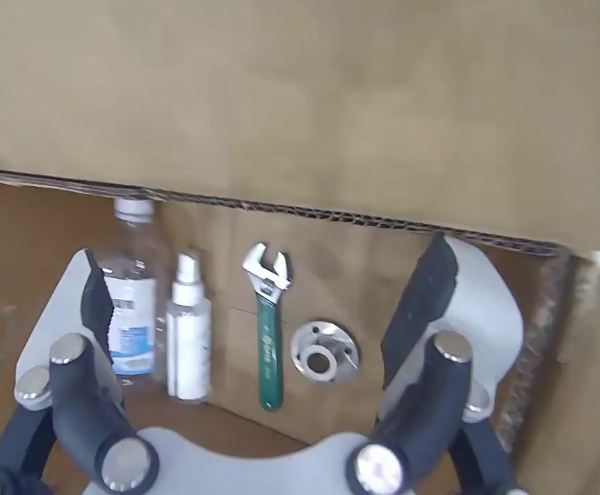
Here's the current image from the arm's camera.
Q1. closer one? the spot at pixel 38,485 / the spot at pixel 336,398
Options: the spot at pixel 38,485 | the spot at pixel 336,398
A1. the spot at pixel 38,485

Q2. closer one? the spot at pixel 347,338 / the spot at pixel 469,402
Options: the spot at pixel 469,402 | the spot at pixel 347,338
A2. the spot at pixel 469,402

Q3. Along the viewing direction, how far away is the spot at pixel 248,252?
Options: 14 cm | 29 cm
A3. 29 cm

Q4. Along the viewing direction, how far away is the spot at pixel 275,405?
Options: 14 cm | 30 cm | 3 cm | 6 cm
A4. 30 cm

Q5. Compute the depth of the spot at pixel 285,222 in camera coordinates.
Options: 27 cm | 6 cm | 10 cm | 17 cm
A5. 27 cm

